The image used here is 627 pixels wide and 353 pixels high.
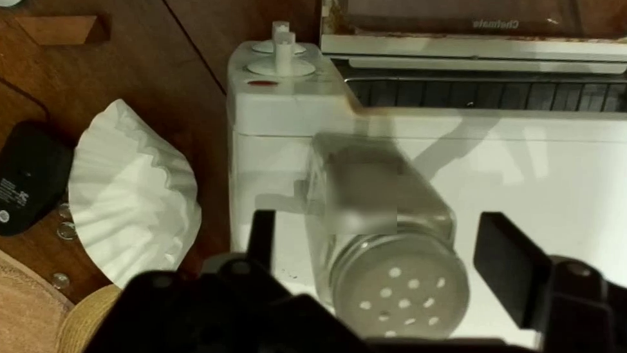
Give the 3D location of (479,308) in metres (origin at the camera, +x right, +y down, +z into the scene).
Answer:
(0.097, 0.077, 0.281)

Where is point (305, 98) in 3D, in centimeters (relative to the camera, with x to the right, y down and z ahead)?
(-0.4, -3.7, 22.2)

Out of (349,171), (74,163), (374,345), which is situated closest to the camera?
(374,345)

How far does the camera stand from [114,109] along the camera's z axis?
392mm

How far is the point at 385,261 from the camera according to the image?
0.133 m

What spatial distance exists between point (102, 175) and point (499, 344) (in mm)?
398

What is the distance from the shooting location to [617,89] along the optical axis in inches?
15.33

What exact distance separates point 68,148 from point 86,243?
8.8cm

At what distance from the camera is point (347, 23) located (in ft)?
1.253

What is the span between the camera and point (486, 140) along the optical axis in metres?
0.238

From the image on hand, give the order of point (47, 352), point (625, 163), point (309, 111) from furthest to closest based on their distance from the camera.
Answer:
1. point (47, 352)
2. point (625, 163)
3. point (309, 111)

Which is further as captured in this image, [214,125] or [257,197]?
[214,125]

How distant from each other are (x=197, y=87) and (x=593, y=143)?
30.2 centimetres

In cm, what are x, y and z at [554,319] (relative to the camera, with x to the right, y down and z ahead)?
(4.7, 2.8, 9.6)

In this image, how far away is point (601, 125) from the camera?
24.0 centimetres

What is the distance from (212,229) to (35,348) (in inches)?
9.46

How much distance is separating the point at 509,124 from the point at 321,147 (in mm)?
96

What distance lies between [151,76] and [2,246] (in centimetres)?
23.6

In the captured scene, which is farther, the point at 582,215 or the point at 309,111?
the point at 582,215

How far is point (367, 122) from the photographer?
22.9cm

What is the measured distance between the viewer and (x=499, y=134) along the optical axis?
23.7cm

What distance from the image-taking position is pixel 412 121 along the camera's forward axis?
231 millimetres
